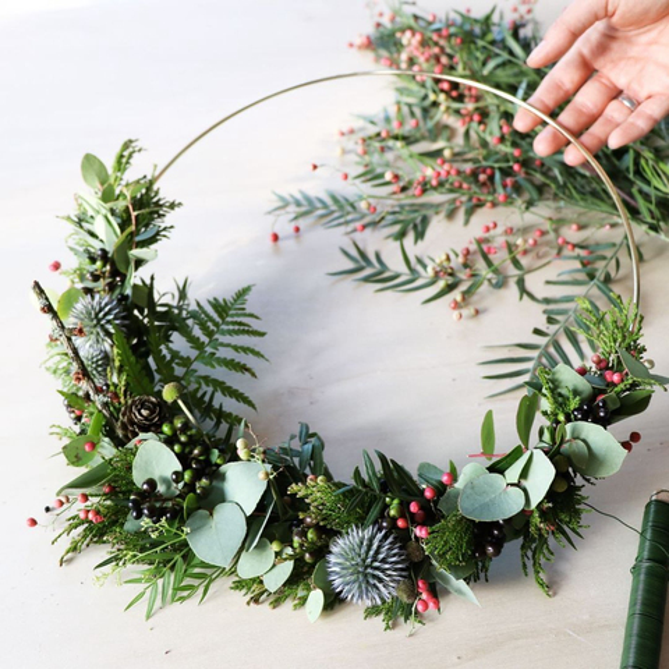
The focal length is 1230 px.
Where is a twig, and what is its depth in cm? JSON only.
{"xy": [74, 357], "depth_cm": 67.9}
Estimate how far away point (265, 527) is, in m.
0.654
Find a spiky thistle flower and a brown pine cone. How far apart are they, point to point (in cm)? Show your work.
Spiky thistle flower: at (367, 565), depth ≈ 62.8 cm
Brown pine cone: at (141, 416), depth ≈ 66.7 cm
Gap in the image plane ≈ 14.2 cm
Depth gap = 66.7 - 62.8 = 3.9 cm
Straight-line distance = sqrt(gap in the image plane^2 + depth gap^2) = sqrt(14.2^2 + 3.9^2) = 14.7 cm
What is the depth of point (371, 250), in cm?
84.0
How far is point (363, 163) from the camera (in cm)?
89.3
